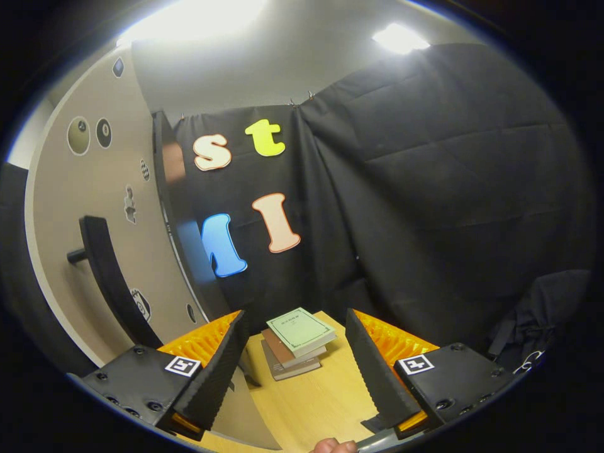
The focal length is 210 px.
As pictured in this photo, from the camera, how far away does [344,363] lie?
1.602 feet

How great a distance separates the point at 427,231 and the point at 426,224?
0.096 feet

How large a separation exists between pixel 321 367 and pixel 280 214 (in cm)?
77.5

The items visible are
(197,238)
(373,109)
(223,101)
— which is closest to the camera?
(197,238)

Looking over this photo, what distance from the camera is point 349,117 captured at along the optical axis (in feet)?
2.735

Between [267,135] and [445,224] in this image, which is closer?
[445,224]

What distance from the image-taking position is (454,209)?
1.939ft

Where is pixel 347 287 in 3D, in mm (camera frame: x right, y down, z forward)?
(243, 366, 999)

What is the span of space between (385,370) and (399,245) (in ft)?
2.714

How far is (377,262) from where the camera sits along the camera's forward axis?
0.884 meters

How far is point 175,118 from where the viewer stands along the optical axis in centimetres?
79.8

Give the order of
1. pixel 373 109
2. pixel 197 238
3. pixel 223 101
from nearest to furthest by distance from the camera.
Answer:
pixel 197 238
pixel 373 109
pixel 223 101

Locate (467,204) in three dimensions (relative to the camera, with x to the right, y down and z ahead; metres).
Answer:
(0.607, -0.095, 0.548)

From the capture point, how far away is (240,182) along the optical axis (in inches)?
36.91

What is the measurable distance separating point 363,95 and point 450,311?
3.875ft

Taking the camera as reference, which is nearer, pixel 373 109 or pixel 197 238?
pixel 197 238

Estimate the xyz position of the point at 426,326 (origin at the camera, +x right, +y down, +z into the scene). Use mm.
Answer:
(594, 530, 703)

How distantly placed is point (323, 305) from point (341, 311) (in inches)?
4.27

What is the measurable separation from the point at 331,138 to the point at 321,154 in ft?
0.398

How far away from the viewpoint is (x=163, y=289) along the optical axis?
22.4cm

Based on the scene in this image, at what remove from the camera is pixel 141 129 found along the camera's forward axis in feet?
0.809

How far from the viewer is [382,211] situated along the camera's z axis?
2.734 ft

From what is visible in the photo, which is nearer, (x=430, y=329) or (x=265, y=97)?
(x=430, y=329)
